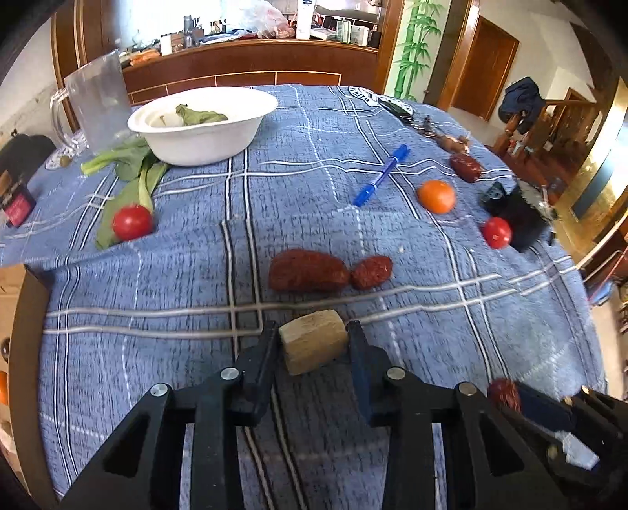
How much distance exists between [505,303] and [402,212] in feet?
0.38

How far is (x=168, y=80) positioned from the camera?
0.53m

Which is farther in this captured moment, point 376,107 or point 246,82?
point 246,82

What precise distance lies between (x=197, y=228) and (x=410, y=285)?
0.15 meters

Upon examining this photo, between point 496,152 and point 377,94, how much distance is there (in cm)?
284.2

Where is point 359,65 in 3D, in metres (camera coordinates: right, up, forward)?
(0.145, 0.621, 0.553)

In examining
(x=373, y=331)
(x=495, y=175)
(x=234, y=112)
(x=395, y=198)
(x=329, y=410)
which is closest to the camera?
(x=329, y=410)

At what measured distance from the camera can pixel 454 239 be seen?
180 mm

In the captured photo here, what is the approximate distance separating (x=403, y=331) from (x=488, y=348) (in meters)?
0.07

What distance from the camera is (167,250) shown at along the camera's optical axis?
14.4 cm

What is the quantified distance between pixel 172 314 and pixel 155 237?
5.6 cm

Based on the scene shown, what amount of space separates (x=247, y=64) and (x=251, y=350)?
80.3cm

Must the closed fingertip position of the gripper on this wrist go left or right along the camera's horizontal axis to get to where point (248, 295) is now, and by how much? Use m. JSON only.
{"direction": "left", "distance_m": 0.037}

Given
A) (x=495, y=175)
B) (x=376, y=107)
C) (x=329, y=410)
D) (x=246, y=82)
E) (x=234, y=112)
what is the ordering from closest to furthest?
(x=329, y=410)
(x=234, y=112)
(x=495, y=175)
(x=376, y=107)
(x=246, y=82)

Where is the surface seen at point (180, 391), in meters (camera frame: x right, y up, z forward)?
(-0.047, -0.045, 0.068)

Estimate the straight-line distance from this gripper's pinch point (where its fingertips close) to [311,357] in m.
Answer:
0.03

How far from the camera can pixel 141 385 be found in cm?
9.8

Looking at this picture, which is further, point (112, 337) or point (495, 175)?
point (495, 175)

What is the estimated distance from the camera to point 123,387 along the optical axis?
9.4cm

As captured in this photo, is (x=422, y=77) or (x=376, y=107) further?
(x=422, y=77)

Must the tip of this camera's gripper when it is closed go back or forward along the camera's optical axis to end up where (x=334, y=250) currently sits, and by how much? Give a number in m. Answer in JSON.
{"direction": "forward", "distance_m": 0.025}

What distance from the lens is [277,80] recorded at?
591 mm

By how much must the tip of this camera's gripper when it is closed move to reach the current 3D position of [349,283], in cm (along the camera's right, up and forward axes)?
(2.3, 2.3, 1.5)

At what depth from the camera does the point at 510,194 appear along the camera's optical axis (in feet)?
0.57

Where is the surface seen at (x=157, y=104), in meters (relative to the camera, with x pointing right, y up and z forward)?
(-0.172, 0.177, 0.182)

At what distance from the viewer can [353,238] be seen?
0.522 feet

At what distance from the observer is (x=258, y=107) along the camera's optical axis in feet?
0.67
